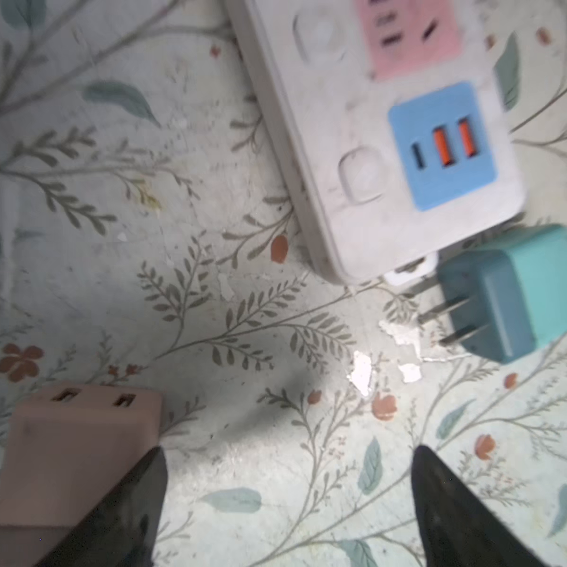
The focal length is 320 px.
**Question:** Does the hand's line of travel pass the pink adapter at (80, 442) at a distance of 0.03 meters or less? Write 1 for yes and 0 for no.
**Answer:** 0

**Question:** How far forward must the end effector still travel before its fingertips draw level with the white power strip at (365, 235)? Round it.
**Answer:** approximately 4 centimeters

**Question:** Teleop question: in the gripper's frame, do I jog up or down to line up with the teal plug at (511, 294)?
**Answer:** up

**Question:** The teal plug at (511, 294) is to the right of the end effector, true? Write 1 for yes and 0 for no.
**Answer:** 1

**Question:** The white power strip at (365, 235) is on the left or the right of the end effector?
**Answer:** right

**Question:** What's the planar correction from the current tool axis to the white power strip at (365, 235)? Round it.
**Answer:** 3 centimeters right, then 5 centimeters up

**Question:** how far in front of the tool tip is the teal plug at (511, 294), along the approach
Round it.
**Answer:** approximately 4 centimeters

